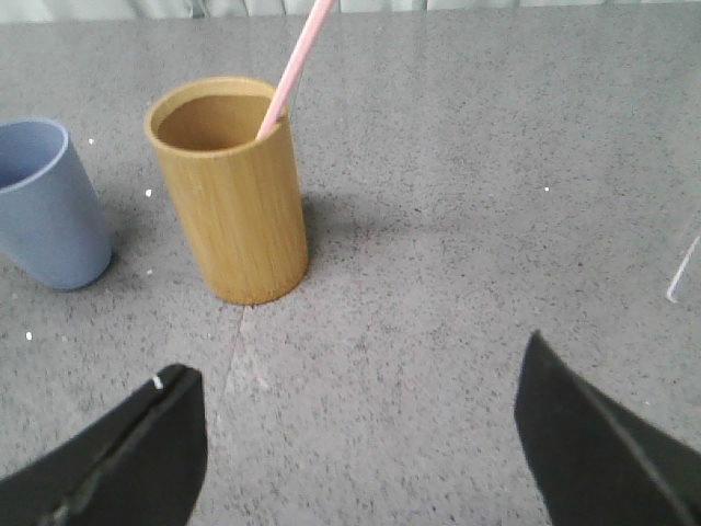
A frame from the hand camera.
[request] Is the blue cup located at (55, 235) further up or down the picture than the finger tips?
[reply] Up
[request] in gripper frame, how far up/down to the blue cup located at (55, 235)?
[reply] Down: 0.044 metres
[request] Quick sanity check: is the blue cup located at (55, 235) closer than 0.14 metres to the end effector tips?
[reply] No
